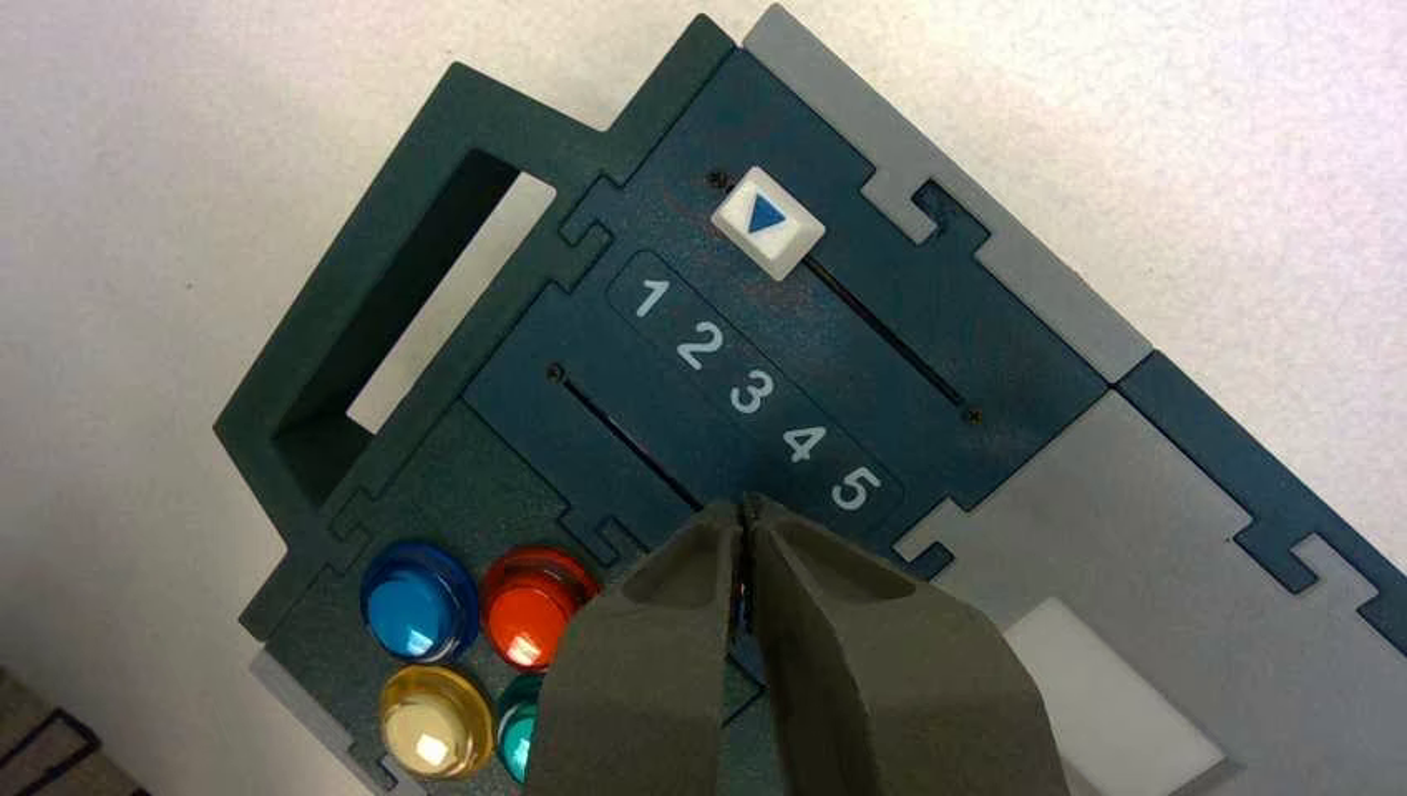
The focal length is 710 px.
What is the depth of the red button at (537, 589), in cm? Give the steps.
Actual span ≈ 2.8 cm
Edge pixels: (496, 651), (562, 552)
Span in the image = √((562 - 496)² + (651 - 552)²) = 119 px
Distance from the camera = focal length · actual span / span in the image = 710 · 2.8 / 119 = 16.7 cm
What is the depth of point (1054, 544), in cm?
14.4
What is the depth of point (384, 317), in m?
0.18
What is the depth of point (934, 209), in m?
0.14
